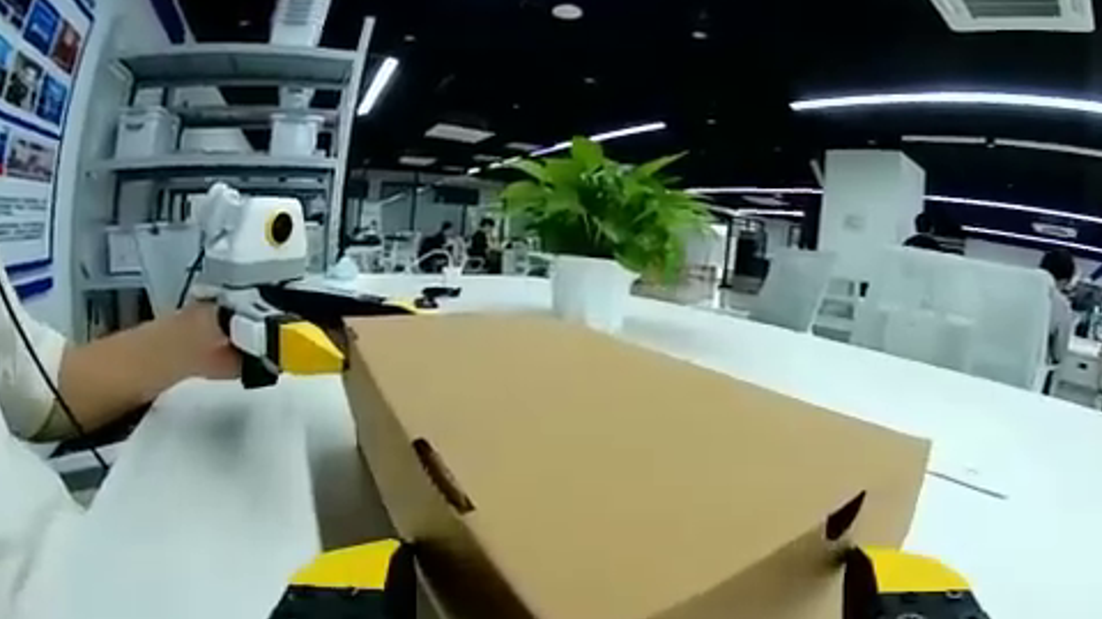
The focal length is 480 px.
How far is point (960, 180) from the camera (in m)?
4.466
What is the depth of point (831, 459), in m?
0.132
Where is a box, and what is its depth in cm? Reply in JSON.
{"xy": [615, 507], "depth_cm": 10.2}
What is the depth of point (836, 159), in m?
4.629
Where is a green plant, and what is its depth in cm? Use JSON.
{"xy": [585, 203], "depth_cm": 78.0}
